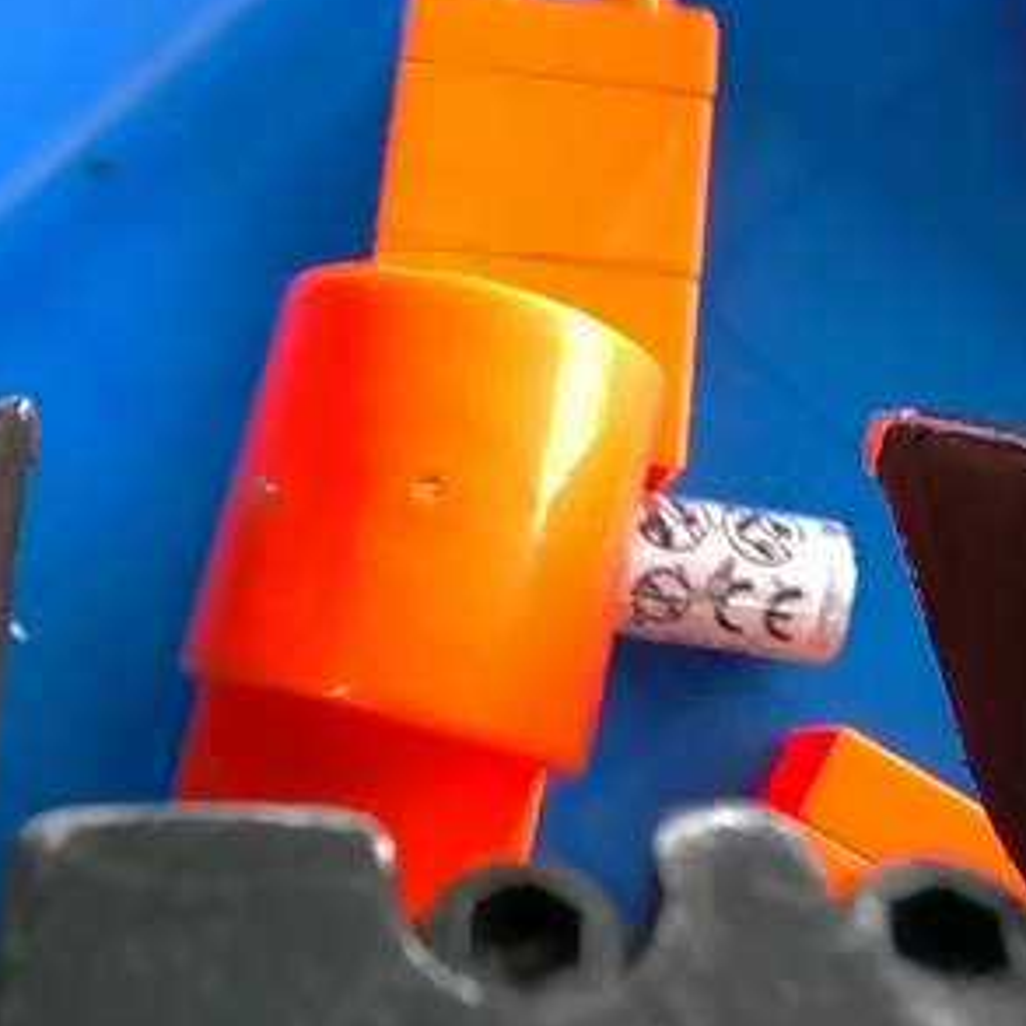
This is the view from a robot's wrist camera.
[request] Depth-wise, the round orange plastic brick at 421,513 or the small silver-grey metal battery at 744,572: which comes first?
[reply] The round orange plastic brick
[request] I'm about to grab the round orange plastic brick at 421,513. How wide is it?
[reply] 2.9 centimetres
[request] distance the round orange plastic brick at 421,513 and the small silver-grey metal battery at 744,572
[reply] 4.3 centimetres
